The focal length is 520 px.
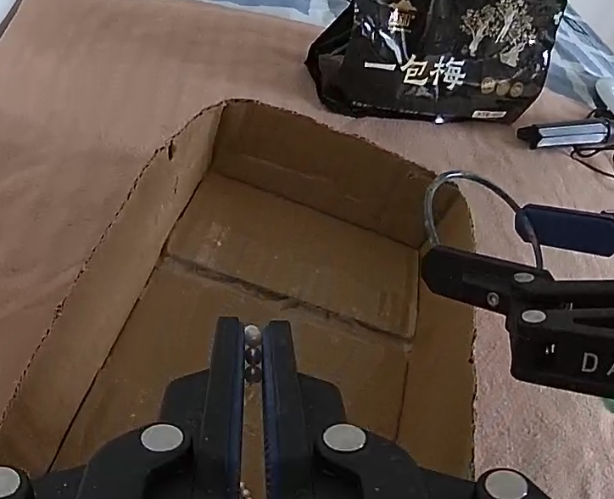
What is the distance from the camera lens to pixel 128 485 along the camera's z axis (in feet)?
0.216

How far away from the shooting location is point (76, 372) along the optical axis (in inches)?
8.23

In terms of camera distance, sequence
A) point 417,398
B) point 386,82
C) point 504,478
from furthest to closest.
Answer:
point 386,82 > point 417,398 > point 504,478

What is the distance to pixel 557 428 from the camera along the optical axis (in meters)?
0.295

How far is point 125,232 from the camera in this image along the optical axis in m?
0.235

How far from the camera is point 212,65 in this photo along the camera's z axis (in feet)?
1.424

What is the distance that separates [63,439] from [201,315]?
0.100 meters

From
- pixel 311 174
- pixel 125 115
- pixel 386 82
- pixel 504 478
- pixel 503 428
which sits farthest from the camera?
pixel 386 82

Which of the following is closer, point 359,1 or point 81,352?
point 81,352

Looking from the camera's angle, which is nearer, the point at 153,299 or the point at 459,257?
the point at 459,257

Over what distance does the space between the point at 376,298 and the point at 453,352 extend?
0.235ft

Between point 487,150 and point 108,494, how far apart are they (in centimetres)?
47.3

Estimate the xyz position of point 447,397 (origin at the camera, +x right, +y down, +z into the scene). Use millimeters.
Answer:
(68, 72, 240)

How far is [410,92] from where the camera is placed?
44.2 cm

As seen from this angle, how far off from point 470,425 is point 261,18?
1.449 feet

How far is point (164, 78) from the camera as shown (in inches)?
15.86

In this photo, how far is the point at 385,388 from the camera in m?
0.279

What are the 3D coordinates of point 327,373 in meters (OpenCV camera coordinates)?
(0.012, 0.066, 0.275)

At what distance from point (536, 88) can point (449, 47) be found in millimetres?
126

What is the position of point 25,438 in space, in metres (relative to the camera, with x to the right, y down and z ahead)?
(-0.104, 0.075, 0.170)

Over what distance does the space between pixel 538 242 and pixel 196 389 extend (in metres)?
0.198

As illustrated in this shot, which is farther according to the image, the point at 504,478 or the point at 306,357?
the point at 306,357

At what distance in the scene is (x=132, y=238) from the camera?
246mm
